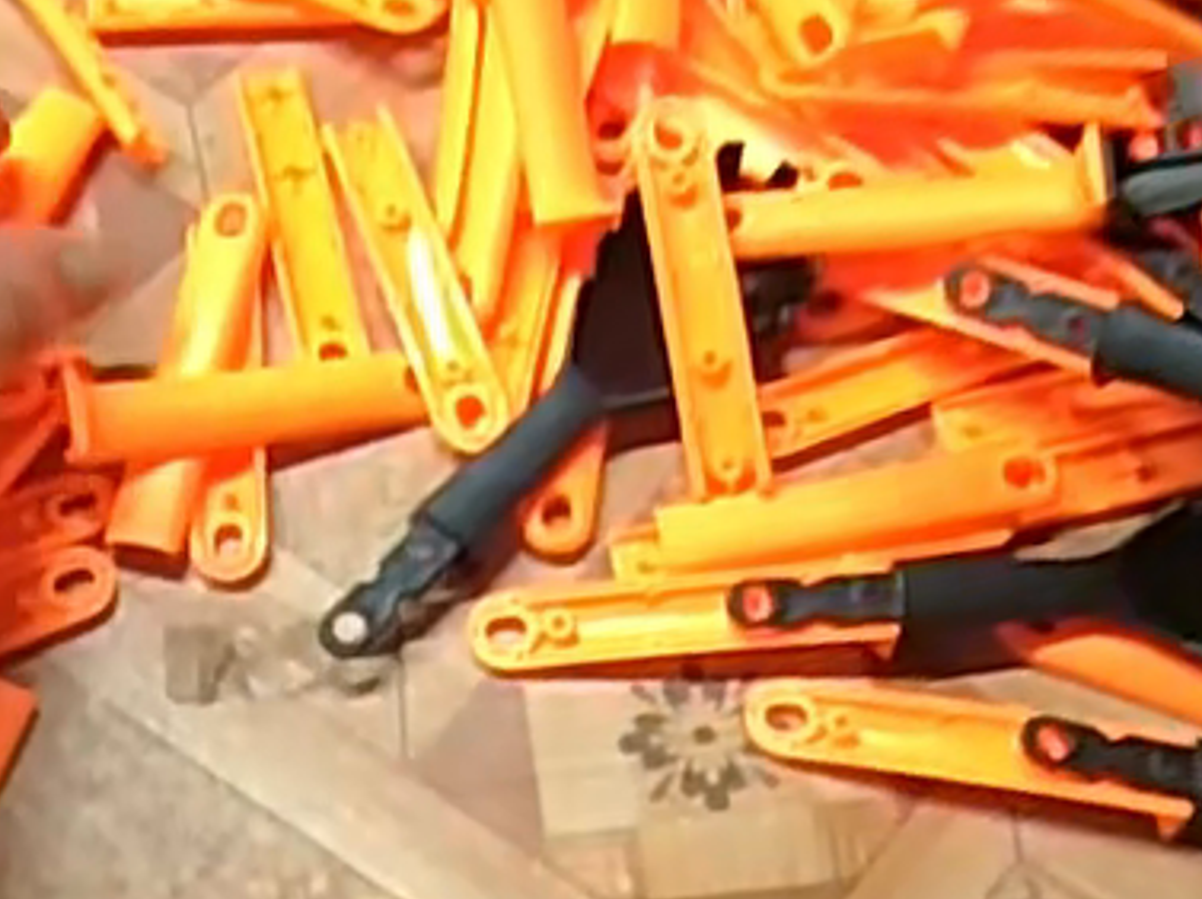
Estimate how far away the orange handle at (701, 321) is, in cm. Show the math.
Endpoints: (663, 100), (736, 496)
Actual size ≈ 7.5 cm
Apparent size = √((736 - 663)² + (496 - 100)²) = 403 px
Focal length ≈ 1920 px
Distance from the camera = focal length × actual size / apparent size = 1920 × 7.5 / 403 = 35.7 cm
